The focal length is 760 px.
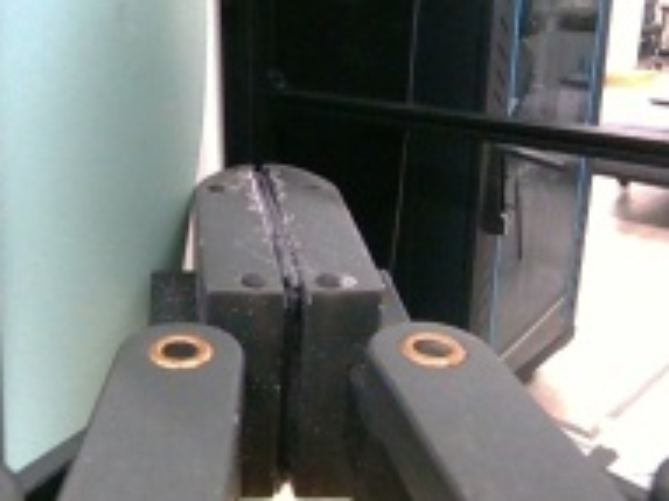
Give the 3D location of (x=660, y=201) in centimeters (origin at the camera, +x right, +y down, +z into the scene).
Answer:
(143.0, -22.8, 365.2)

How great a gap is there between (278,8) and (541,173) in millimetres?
836

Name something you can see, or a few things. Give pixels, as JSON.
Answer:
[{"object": "handle", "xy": [96, 124]}]

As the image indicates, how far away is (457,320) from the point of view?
165.3cm

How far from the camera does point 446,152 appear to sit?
60.03 inches

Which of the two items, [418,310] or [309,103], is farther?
[418,310]

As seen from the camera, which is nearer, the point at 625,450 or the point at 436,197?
the point at 436,197

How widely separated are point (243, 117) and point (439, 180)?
1.341ft

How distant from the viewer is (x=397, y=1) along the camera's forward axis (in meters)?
1.34

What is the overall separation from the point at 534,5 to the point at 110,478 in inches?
66.34

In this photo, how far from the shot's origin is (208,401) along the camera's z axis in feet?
0.21

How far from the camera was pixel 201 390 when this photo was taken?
0.07m

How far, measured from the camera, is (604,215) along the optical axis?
343.2cm

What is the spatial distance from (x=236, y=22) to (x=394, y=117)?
1.114 feet

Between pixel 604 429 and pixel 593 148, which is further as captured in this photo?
pixel 604 429

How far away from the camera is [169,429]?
61mm

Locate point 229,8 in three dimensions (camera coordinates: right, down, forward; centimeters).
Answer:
(-19.3, -44.2, 135.6)

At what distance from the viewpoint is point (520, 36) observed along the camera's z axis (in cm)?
155.7
